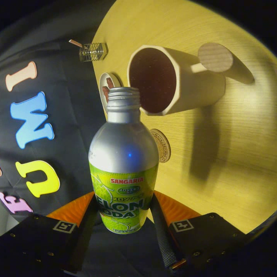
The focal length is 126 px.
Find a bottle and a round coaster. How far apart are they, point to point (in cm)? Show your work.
Bottle: at (123, 169), depth ≈ 8.6 cm
Round coaster: at (162, 145), depth ≈ 29.8 cm
Offset across the image ≈ 9.4 cm
Depth offset = 29.8 − 8.6 = 21.2 cm
Total distance = √(offset across the image² + depth offset²) = √(9.4² + 21.2²) = 23.2 cm
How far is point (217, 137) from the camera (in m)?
0.163
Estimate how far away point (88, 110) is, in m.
0.717
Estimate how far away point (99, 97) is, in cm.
72.5
